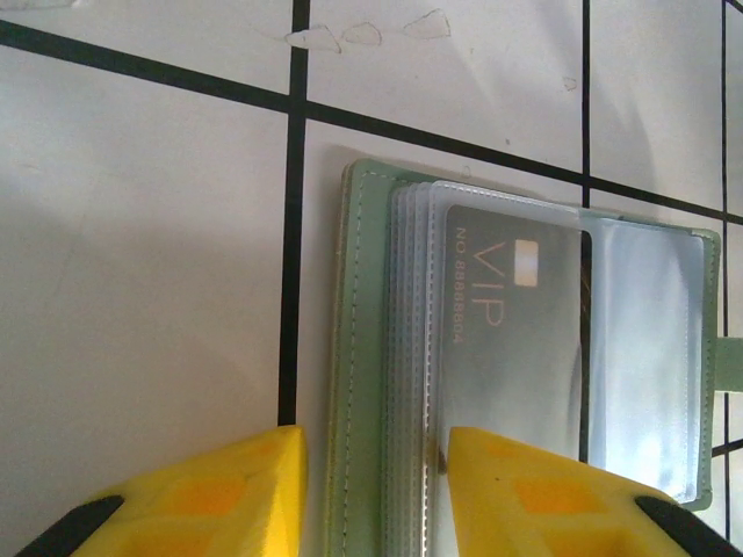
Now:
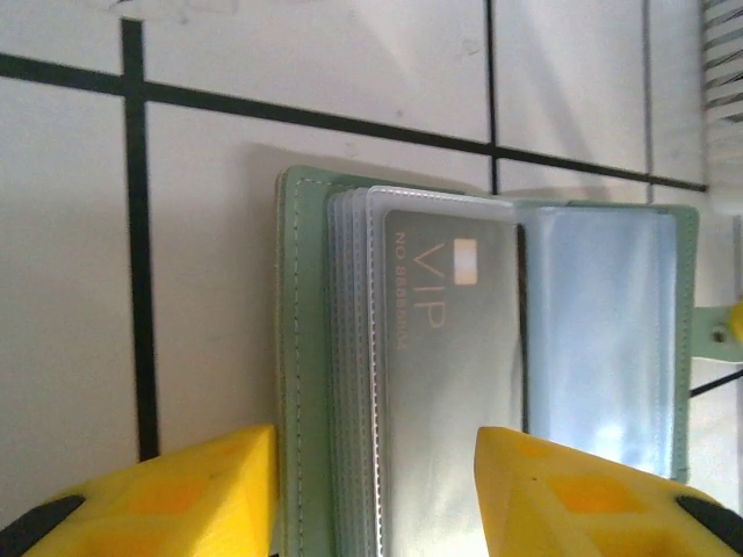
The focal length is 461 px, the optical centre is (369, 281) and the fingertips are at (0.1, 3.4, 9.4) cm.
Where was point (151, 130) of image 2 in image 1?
[306, 145]
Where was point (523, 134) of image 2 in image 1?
[611, 165]
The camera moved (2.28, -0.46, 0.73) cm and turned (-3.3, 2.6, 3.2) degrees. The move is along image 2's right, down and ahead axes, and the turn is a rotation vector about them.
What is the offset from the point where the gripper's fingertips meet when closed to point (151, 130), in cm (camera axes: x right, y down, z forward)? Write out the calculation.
Same point in image 1: (306, 145)
Lens distortion: small
With the camera's turn undone = (306, 145) rotated by (3.3, -2.6, -3.2) degrees = (275, 119)
Shift in x = 275 - 151 = 124 px
Pixels from centre = 275 - 369 = -94 px
Depth = (focal length * move right - pixels from centre * move ahead) / shift = (461 * 2.28 - (-94) * 0.73) / 124 = (1051.08 - (-68.62)) / 124 = 1119.7 / 124 = 9.0 cm
Right of the camera = (x - centre x) * depth / focal length = (151 - 369) * 9.0 / 461 = -4.3 cm
Down from the camera = (y - centre y) * depth / focal length = (130 - 281) * 9.0 / 461 = -2.9 cm
From the fingertips = (right, down, depth) - fingertips = (-4.3, -2.9, 9.0) - (0.1, 3.4, 9.4) = (-4.4, -6.3, -0.4) cm
Would the fingertips close on that exact spot? no
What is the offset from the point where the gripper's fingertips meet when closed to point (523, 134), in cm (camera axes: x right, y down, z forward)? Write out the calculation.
Same point in image 1: (611, 165)
Lens distortion: small
With the camera's turn undone = (611, 165) rotated by (3.3, -2.6, -3.2) degrees = (581, 126)
Shift in x = 581 - 523 = 58 px
Pixels from centre = 581 - 369 = 212 px
Depth = (focal length * move right - pixels from centre * move ahead) / shift = (461 * 2.28 - 212 * 0.73) / 58 = (1051.08 - 154.76) / 58 = 896.32 / 58 = 15.5 cm
Right of the camera = (x - centre x) * depth / focal length = (523 - 369) * 15.5 / 461 = 5.2 cm
Down from the camera = (y - centre y) * depth / focal length = (134 - 281) * 15.5 / 461 = -4.9 cm
From the fingertips = (right, down, depth) - fingertips = (5.2, -4.9, 15.5) - (0.1, 3.4, 9.4) = (5.1, -8.3, 6.1) cm
Would the fingertips close on that exact spot? no
